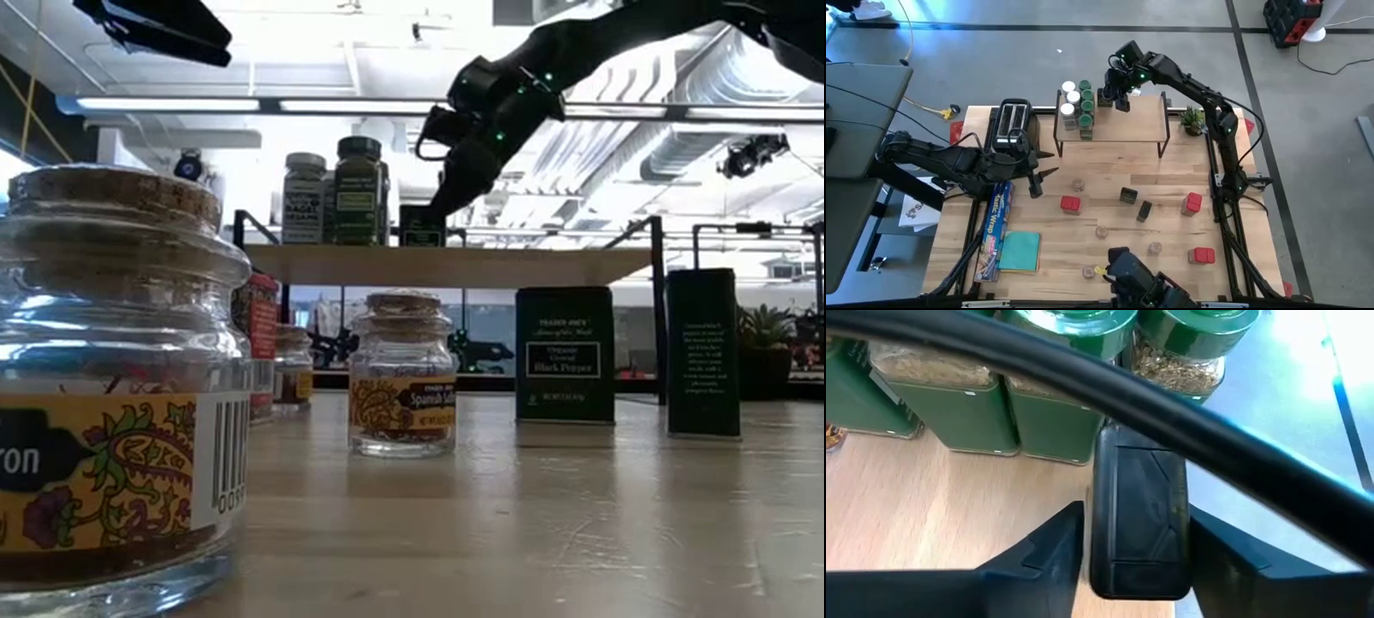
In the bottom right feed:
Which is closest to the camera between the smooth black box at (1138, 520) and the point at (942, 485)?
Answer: the smooth black box at (1138, 520)
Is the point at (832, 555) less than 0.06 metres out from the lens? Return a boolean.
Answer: false
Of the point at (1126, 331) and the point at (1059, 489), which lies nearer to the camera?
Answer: the point at (1126, 331)
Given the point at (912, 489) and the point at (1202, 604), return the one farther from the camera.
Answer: the point at (912, 489)
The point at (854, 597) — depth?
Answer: 0.035 metres
